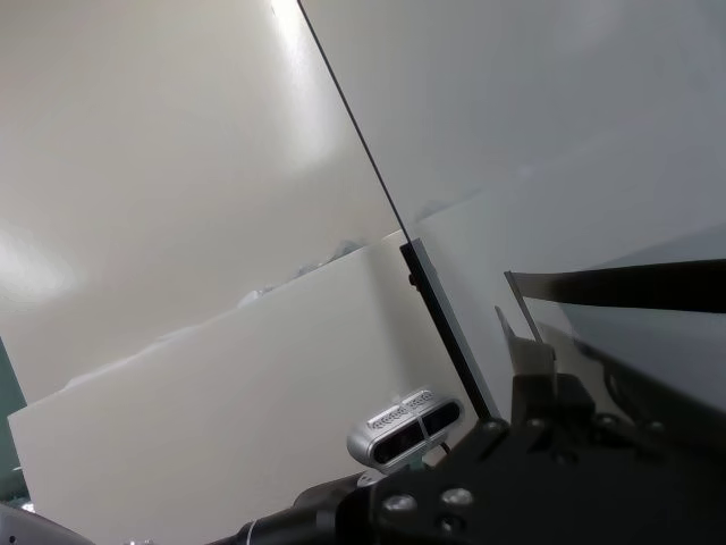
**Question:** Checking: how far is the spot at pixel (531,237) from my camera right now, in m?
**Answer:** Roughly 0.351 m.

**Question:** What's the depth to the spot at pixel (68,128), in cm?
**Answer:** Around 134.2 cm.

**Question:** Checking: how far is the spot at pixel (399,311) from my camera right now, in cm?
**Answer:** Estimated at 105.4 cm.

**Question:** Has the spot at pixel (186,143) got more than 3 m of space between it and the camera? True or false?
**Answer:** False

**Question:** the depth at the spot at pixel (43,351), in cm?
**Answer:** Looks like 127.6 cm.

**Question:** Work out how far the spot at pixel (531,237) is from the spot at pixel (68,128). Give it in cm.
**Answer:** Close to 122.8 cm.

